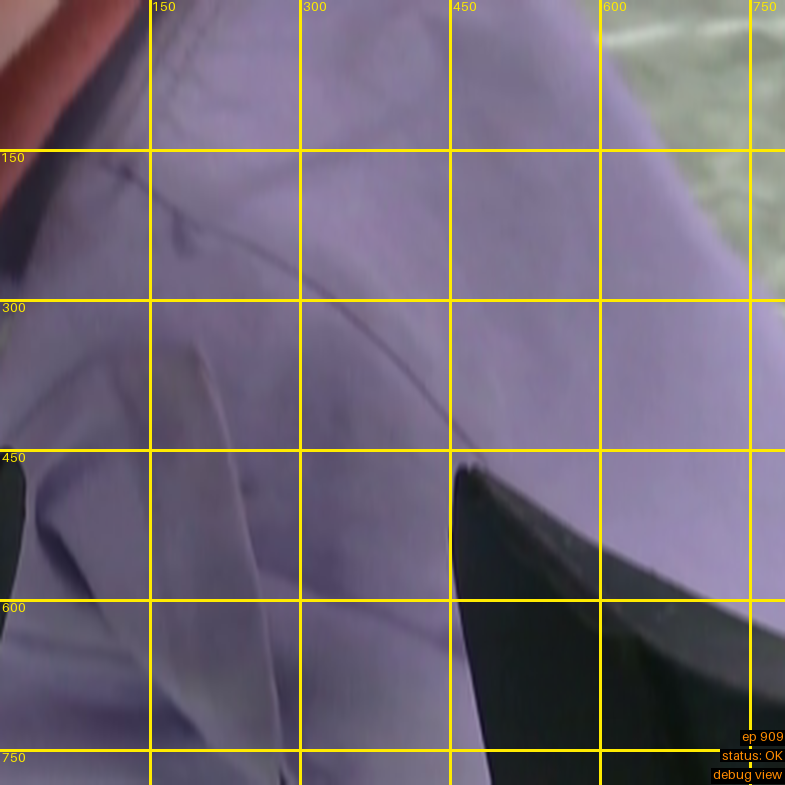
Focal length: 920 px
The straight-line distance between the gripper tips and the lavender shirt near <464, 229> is 9.9 cm.
